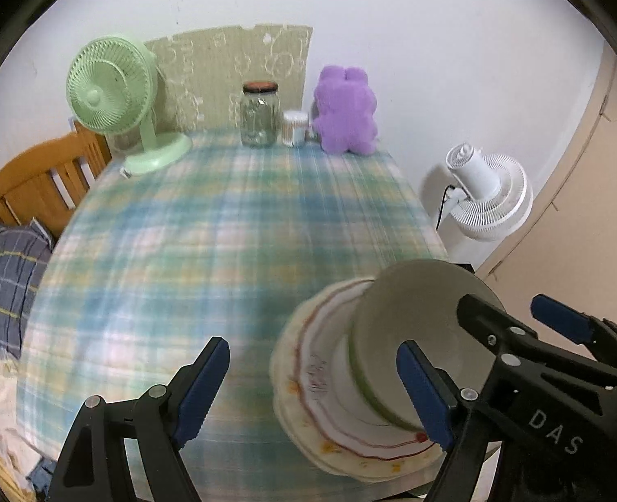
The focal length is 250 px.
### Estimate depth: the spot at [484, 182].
513mm

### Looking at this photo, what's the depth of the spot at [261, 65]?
446mm

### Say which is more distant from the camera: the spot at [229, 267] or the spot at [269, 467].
The spot at [229, 267]

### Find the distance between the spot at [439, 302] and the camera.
162mm

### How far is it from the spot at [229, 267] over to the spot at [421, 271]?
224mm

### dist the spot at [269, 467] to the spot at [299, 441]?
54mm

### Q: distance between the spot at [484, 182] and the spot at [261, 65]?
606mm

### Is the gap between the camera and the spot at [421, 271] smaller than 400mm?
Yep

